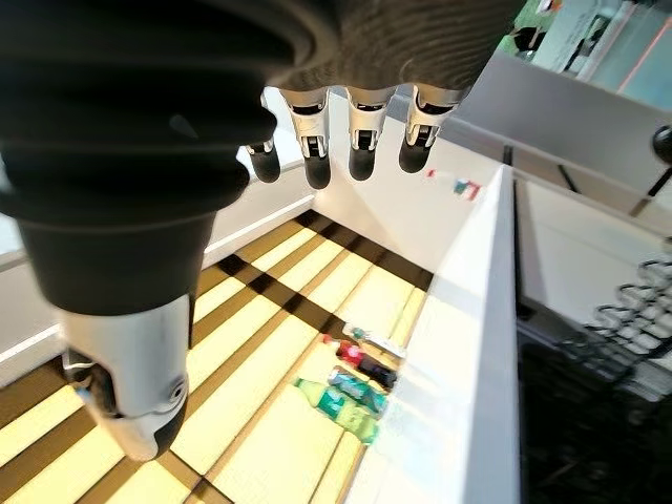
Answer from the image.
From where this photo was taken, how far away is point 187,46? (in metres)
Roughly 0.050 metres
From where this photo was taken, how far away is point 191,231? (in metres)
Roughly 0.061 metres
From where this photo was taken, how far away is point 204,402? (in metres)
Roughly 0.933 metres
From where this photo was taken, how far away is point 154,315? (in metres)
Roughly 0.065 metres
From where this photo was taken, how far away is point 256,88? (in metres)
Roughly 0.064 metres
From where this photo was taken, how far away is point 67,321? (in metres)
Roughly 0.063 metres
